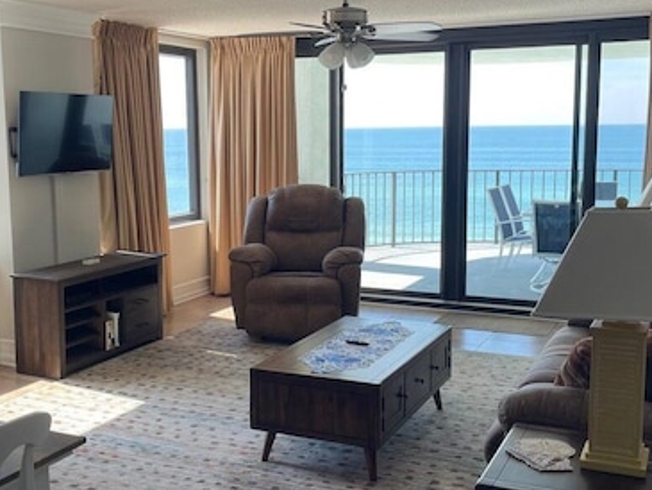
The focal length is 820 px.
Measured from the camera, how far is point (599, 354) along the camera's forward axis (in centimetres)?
236

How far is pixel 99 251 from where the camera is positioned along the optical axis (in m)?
6.22

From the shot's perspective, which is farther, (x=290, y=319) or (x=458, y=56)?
(x=458, y=56)

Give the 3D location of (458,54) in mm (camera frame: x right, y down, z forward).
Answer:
(1103, -1594, 6925)

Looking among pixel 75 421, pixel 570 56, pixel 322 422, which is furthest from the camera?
pixel 570 56

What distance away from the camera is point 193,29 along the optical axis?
22.6ft

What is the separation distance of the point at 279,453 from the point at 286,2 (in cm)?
302

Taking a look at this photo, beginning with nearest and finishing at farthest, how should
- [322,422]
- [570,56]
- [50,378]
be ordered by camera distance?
1. [322,422]
2. [50,378]
3. [570,56]

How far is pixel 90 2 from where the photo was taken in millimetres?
5344

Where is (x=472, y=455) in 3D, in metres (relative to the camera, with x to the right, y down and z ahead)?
(0.70, 1.01, 3.97)

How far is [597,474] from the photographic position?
7.64 ft

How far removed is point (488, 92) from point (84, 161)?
3.36 meters

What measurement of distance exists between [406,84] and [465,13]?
1229mm

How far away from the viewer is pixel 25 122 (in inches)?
208

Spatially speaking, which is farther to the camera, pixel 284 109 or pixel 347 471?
pixel 284 109

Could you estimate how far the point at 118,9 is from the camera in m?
5.66

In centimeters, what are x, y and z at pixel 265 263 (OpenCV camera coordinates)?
(-45, 14, 608)

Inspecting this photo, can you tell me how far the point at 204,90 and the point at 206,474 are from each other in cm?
471

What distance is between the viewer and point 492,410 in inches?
181

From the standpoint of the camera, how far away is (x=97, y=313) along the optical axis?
561 centimetres

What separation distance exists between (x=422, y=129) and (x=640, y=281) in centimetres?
525

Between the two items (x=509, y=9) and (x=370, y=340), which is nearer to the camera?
(x=370, y=340)

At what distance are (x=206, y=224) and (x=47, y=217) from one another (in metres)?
2.22
